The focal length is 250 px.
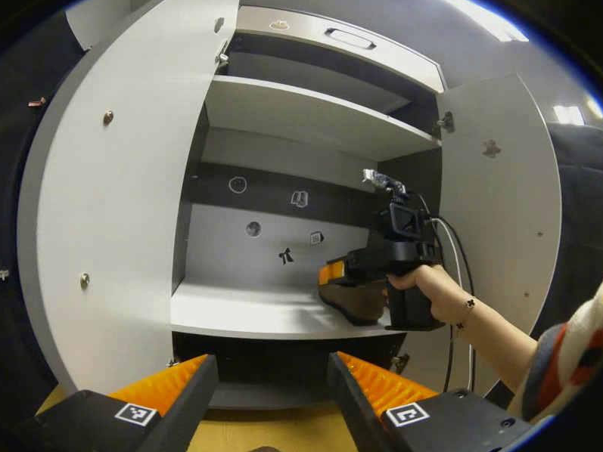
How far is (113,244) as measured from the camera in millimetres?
124

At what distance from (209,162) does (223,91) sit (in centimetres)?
24.0

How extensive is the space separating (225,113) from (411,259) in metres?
0.484

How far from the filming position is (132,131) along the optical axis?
12.1 cm

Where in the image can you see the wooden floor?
[214, 445]

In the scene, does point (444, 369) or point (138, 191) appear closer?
point (138, 191)

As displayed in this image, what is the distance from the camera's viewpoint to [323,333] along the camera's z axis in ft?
1.215

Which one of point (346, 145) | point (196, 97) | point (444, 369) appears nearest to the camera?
point (196, 97)

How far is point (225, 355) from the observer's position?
483 millimetres

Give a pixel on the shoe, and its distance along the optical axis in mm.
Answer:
(354, 301), 422 mm

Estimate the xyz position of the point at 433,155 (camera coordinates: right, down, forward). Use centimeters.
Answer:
(29.6, -18.3, 46.3)

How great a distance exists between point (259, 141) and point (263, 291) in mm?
430

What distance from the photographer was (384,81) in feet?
1.498

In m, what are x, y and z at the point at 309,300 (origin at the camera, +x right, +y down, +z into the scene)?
(0.022, 0.192, 0.528)

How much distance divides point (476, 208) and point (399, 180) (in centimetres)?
26.2

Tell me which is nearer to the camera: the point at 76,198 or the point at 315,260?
the point at 76,198

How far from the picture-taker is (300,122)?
1.594 ft

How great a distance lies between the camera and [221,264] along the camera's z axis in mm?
578

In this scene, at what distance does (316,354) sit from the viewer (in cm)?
56.7
